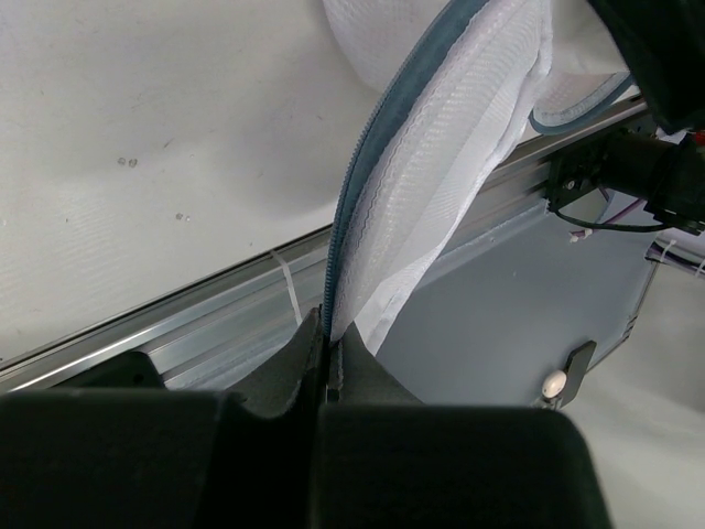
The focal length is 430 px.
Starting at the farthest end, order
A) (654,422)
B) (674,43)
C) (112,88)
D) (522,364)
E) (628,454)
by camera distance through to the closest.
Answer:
(628,454) → (654,422) → (522,364) → (112,88) → (674,43)

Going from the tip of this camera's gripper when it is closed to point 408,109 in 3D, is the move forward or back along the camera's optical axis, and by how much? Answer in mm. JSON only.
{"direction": "back", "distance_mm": 38}

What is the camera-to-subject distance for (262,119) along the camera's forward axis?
250 mm

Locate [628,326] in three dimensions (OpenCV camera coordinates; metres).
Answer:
(0.593, 0.127, 0.912)

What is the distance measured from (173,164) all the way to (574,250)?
0.520 metres

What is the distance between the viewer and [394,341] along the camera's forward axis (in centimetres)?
43.0

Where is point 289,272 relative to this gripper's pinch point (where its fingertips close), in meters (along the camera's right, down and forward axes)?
(-0.039, -0.014, 0.164)

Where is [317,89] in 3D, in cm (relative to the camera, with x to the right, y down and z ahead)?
(-2.0, -10.8, 26.1)

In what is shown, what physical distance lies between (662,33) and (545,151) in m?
0.283

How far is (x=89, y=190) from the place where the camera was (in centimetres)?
21.6

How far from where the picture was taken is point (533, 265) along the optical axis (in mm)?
523

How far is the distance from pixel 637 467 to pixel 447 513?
1.371 m

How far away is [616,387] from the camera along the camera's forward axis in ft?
3.431

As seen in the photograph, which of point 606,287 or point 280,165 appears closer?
point 280,165

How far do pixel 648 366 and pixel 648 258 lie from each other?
1.177 feet

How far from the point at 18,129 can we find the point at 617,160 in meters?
0.511

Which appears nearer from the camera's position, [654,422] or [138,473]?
[138,473]

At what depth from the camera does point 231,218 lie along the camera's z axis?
268 mm

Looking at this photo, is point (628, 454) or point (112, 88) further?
point (628, 454)

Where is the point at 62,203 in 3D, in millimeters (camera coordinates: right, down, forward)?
(-143, -32, 212)

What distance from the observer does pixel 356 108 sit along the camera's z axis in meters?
0.283

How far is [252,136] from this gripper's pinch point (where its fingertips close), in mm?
149

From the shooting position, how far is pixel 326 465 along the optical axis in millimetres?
31

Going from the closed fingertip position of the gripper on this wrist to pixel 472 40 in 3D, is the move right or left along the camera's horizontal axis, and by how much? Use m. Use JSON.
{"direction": "right", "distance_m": 0.039}

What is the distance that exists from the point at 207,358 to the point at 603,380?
1070mm

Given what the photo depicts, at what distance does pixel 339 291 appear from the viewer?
0.120m

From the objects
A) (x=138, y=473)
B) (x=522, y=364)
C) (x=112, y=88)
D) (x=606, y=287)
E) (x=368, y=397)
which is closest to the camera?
(x=138, y=473)
